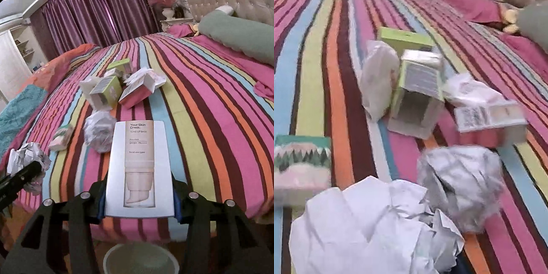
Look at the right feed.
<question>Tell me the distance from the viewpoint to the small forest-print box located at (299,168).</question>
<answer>about 21.1 cm</answer>
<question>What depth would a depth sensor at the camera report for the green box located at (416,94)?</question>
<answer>about 29.4 cm</answer>
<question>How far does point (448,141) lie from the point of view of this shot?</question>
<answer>about 33.2 cm</answer>
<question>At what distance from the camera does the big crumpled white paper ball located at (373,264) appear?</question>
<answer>about 7.2 cm</answer>
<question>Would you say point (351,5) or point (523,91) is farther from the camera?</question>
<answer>point (351,5)</answer>
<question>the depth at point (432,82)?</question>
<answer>about 31.9 cm</answer>
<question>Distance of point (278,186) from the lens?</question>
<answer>about 19.2 cm</answer>
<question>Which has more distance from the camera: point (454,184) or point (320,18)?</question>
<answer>point (320,18)</answer>
